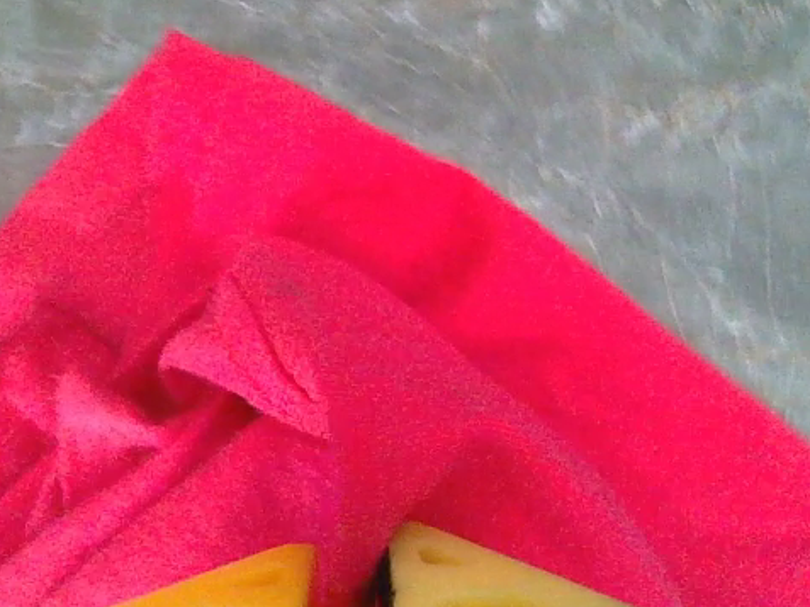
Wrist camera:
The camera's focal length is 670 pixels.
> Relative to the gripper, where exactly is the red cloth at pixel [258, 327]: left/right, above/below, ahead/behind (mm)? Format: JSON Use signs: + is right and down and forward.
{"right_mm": -17, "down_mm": -13, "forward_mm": 45}
